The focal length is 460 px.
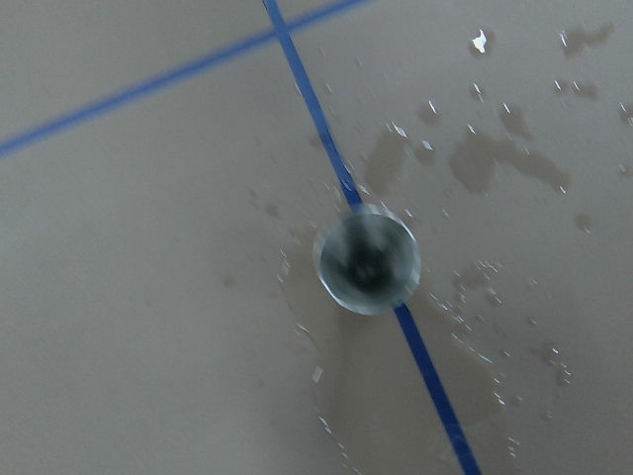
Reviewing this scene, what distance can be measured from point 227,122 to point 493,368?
26.9 centimetres

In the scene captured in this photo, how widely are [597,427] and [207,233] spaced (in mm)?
304

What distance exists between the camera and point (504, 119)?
0.345 meters

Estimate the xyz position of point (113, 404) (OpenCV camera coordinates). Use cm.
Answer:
(-14.9, 12.0, 33.7)

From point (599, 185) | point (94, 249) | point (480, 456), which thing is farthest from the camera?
point (94, 249)

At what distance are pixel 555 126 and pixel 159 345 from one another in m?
0.335

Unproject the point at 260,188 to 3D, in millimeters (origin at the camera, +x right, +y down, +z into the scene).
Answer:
(-43, -40, 354)

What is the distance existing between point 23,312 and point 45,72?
0.200m

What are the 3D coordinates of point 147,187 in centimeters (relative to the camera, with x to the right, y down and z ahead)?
(-13.3, -4.1, 36.2)

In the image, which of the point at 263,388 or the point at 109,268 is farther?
the point at 109,268

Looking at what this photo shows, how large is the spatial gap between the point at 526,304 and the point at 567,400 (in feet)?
0.222

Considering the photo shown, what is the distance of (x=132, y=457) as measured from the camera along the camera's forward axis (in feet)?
1.077

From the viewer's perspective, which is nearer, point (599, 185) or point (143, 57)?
point (599, 185)

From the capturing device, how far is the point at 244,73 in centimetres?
37.1

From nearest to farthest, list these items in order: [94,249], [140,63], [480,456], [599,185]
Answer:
1. [480,456]
2. [599,185]
3. [94,249]
4. [140,63]

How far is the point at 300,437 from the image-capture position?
1.050 ft

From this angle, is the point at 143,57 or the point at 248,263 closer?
the point at 248,263

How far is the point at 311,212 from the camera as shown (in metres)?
0.347

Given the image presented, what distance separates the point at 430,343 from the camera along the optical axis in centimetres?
32.3

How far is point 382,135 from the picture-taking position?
35.2 centimetres

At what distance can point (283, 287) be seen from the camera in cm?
33.9

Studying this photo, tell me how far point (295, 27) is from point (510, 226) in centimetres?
23.0

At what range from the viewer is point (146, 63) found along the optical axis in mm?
381
